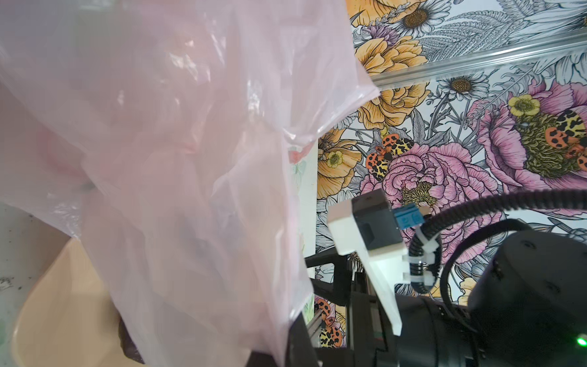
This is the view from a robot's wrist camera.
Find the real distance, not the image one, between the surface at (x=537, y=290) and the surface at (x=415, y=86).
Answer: 762mm
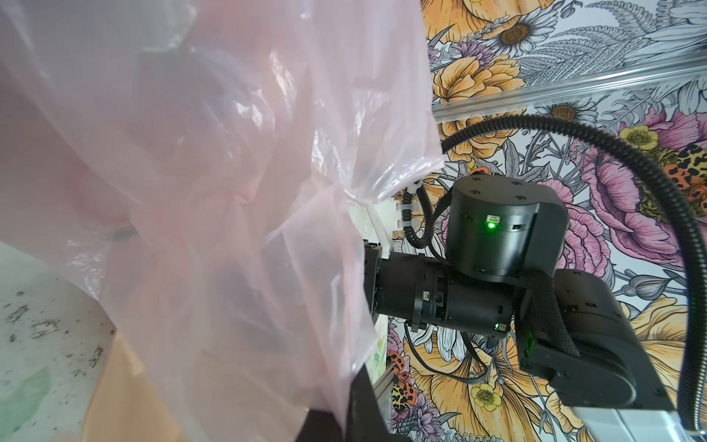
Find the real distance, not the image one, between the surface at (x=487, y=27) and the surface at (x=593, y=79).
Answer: 337mm
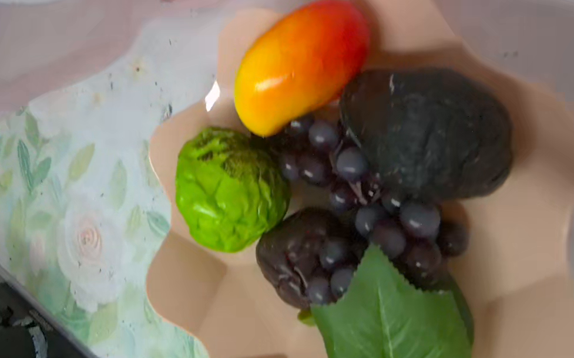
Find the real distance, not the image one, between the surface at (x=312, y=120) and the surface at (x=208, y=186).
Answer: 70mm
